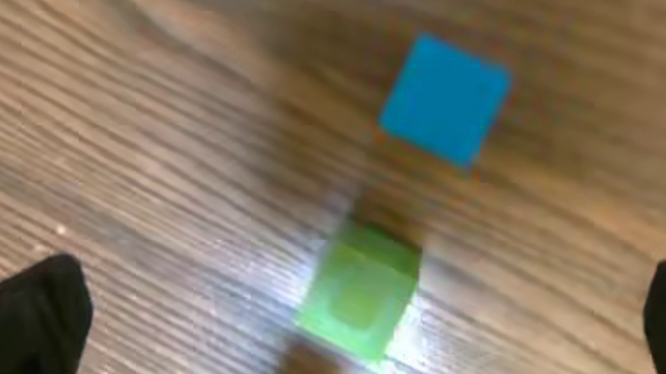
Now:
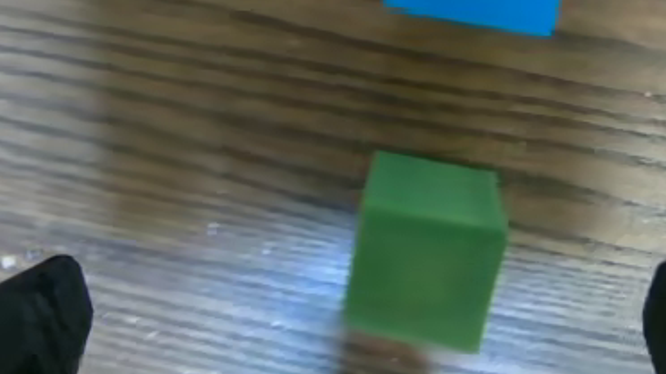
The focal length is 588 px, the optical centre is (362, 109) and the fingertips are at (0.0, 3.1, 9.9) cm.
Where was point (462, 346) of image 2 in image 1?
[370, 360]
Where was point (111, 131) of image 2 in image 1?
[173, 156]
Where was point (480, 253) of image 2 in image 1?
[396, 294]
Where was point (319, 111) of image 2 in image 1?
[319, 183]
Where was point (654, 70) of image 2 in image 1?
[539, 213]
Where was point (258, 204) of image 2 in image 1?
[256, 235]
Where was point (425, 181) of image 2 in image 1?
[374, 244]
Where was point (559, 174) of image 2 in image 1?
[465, 266]
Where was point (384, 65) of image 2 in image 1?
[368, 163]
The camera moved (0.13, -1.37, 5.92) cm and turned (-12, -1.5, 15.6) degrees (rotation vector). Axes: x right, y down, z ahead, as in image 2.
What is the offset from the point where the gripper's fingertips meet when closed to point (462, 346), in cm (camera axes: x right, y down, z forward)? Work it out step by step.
Match in image 1: (370, 360)
Lens distortion: small
Corrected for the turn = (370, 360) rotated by (12, 1.5, -15.6) degrees = (431, 214)
Disparity in y = 214 - 346 = -132 px
Pixels from centre = 214 - 109 = 105 px
Depth = (focal length * move down - pixels from centre * move ahead) / disparity = (588 * (-1.37) - 105 * 5.92) / (-132) = (-805.56 - 621.6) / (-132) = -1427.16 / (-132) = 10.8 cm
Right of the camera = (x - centre x) * depth / focal length = (462 - 362) * 10.8 / 588 = 1.8 cm
Down from the camera = (y - centre y) * depth / focal length = (346 - 109) * 10.8 / 588 = 4.4 cm
From the fingertips = (right, down, depth) - fingertips = (1.8, 4.4, 10.8) - (0.0, 3.1, 9.9) = (1.8, 1.3, 0.9) cm
Would the fingertips close on that exact spot? maybe
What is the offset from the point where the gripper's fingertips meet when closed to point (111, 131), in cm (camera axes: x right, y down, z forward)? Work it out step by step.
Match in image 1: (173, 156)
Lens distortion: small
Corrected for the turn = (173, 156) rotated by (12, 1.5, -15.6) degrees = (193, 81)
Disparity in x = 193 - 111 = 82 px
Pixels from centre = 193 - 362 = -169 px
Depth = (focal length * move right - pixels from centre * move ahead) / disparity = (588 * 0.13 - (-169) * 5.92) / 82 = (76.44 - (-1000.48)) / 82 = 1076.92 / 82 = 13.1 cm
Right of the camera = (x - centre x) * depth / focal length = (111 - 362) * 13.1 / 588 = -5.6 cm
Down from the camera = (y - centre y) * depth / focal length = (131 - 109) * 13.1 / 588 = 0.5 cm
From the fingertips = (right, down, depth) - fingertips = (-5.6, 0.5, 13.1) - (0.0, 3.1, 9.9) = (-5.6, -2.6, 3.2) cm
Would the fingertips close on that exact spot? no
